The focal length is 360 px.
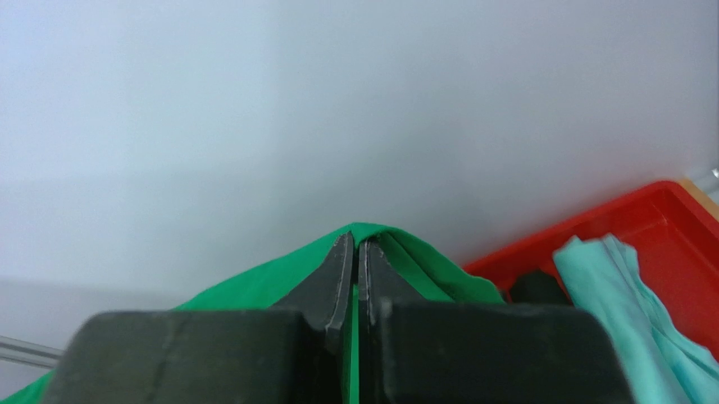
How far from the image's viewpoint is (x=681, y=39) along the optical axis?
392 millimetres

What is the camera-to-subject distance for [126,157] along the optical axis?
1.428ft

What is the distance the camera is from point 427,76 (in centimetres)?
39.4

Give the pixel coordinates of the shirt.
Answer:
[262, 289]

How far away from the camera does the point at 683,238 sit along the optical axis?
497mm

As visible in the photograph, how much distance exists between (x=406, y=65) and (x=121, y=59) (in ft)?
0.944

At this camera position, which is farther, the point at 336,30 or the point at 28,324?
the point at 28,324

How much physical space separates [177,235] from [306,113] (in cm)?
28.7

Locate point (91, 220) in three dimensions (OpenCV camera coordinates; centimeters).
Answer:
(-36.9, 2.7, 50.3)

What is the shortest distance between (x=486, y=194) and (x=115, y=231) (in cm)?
54.3

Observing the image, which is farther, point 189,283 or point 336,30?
point 189,283

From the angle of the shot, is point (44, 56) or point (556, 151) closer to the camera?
point (44, 56)

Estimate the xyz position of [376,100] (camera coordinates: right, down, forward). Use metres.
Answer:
(0.025, -0.114, 0.410)

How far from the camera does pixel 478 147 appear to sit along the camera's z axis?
470mm

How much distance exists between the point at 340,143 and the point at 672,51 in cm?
38.6

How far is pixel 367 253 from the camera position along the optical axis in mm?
116

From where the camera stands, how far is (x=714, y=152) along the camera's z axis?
517 mm

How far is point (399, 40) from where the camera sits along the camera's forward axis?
1.193 feet
